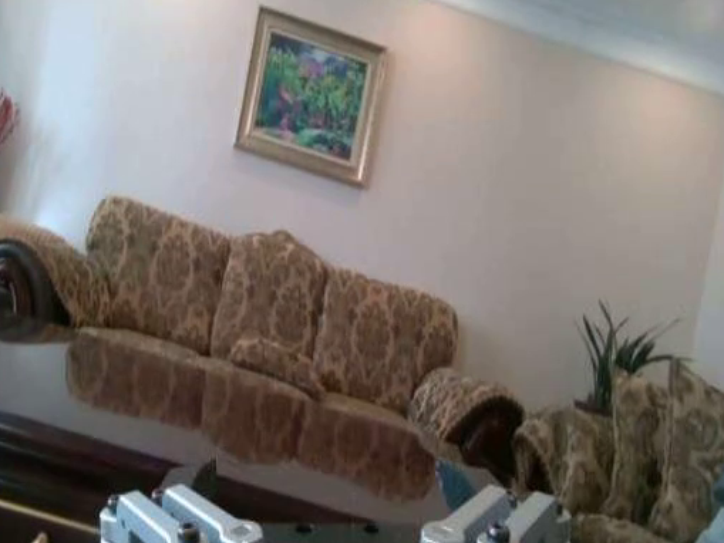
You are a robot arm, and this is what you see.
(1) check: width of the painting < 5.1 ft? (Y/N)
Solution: Y
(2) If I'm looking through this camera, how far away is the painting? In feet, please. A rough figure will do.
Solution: 9 ft
